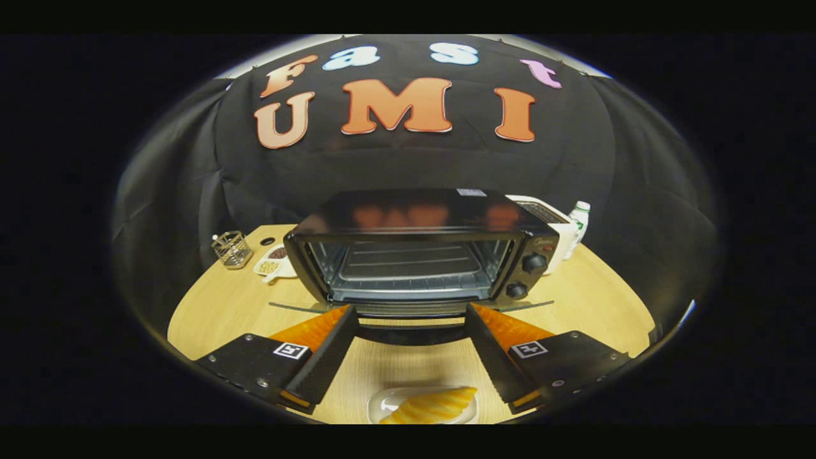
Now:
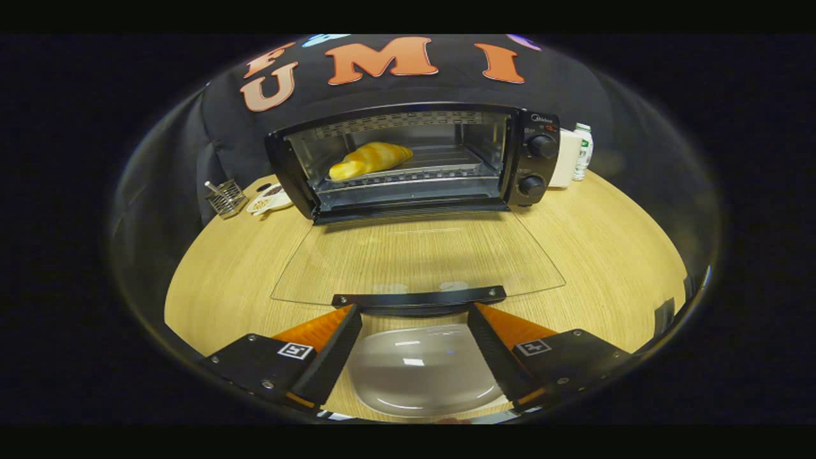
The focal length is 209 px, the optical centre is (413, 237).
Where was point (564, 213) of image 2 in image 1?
[541, 301]
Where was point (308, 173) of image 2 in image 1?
[324, 270]
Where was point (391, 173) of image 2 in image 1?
[399, 278]
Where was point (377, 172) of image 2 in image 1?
[386, 277]
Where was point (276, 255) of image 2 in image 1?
hidden
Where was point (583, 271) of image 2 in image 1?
hidden
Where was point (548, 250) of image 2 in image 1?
hidden
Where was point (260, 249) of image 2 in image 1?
[272, 319]
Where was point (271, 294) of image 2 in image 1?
hidden
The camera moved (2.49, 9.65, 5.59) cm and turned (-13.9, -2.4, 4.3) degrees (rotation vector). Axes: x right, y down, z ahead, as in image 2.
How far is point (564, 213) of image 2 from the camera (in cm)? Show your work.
In image 1: (541, 301)
Lens distortion: too large to triangulate
Depth by eye: about 29.7 cm
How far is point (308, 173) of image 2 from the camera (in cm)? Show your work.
In image 1: (324, 270)
Lens distortion: too large to triangulate
Depth by eye: about 26.8 cm
